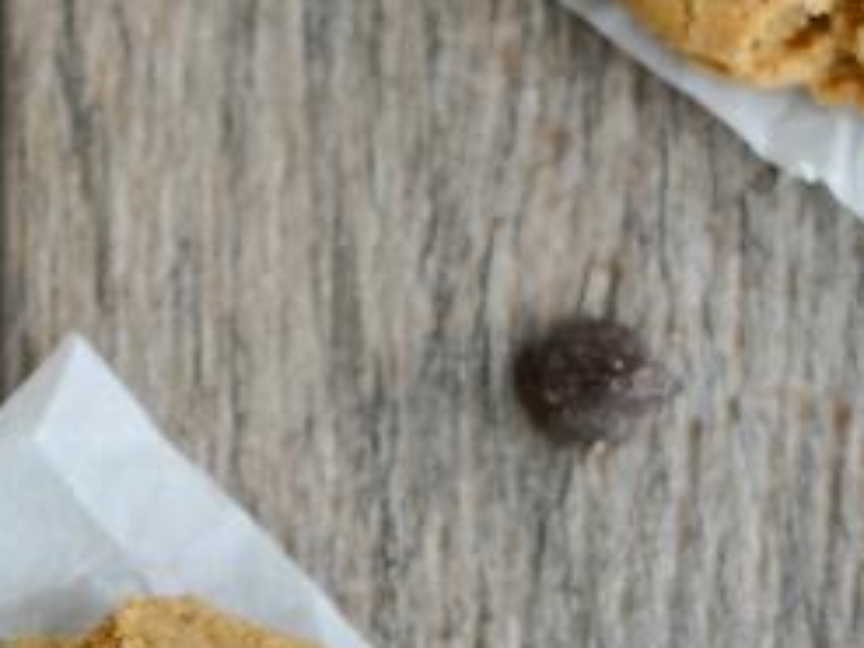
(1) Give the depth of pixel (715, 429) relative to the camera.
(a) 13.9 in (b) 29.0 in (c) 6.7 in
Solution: a
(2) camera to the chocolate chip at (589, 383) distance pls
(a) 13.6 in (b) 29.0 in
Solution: a
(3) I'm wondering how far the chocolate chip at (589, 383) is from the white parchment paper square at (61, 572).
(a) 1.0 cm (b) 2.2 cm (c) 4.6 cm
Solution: c
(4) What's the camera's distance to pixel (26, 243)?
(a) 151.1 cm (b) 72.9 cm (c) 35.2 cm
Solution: c
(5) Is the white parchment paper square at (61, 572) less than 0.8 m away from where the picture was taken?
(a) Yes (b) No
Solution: a
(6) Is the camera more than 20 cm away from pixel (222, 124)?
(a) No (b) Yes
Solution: b
